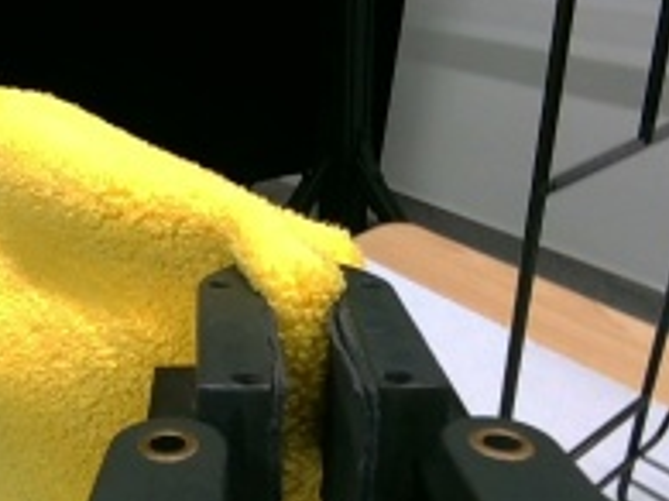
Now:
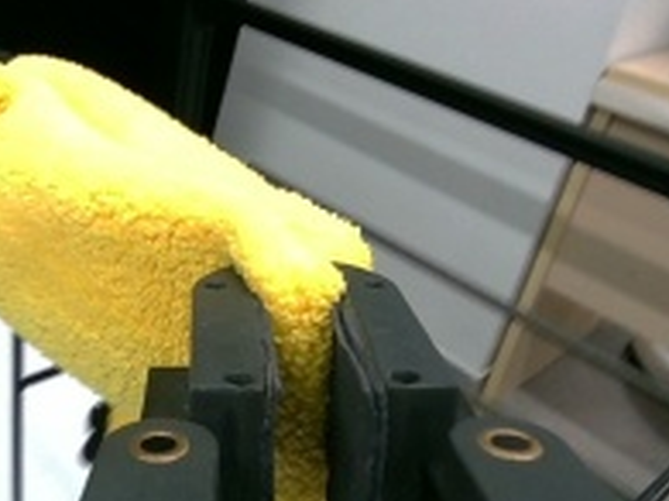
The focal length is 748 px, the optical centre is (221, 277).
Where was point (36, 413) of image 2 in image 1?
hidden
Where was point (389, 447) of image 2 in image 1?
on the gripper
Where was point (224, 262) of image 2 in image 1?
moved
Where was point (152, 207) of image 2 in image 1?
moved
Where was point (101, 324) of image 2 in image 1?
moved
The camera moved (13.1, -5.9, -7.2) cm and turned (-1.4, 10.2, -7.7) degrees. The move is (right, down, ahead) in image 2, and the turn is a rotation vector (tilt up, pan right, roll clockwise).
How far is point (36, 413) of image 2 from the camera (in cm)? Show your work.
In image 1: hidden, so can't triangulate
Depth ~ 54.2 cm
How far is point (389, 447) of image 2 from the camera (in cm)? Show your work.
In image 1: it moves with the camera, so can't triangulate
Depth ~ 7.7 cm
